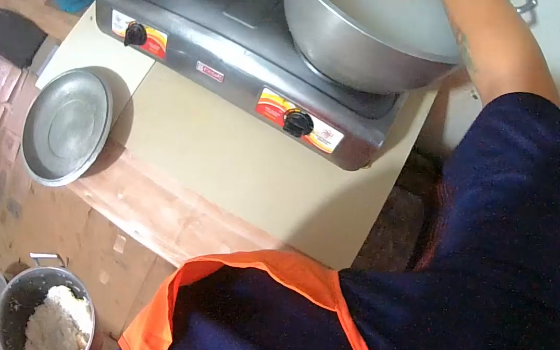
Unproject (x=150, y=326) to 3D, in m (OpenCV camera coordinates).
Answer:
(-0.128, 0.143, 0.267)

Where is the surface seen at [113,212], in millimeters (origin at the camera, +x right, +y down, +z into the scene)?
(-356, 75, 618)

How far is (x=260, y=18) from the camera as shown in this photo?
546mm

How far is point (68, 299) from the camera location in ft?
2.035

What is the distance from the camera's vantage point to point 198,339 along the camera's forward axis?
0.245 m

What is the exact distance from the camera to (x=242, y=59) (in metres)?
0.555

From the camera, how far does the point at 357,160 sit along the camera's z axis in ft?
1.955

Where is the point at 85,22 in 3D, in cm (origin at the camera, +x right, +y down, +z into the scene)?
(-48.7, -38.4, 62.5)

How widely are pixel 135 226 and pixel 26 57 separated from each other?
1307 millimetres

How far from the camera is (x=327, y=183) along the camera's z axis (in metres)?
0.630

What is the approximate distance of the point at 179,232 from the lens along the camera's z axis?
0.624m

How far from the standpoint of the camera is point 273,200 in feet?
2.059

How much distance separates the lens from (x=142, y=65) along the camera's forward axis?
0.643m

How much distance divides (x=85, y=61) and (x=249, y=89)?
0.426 m
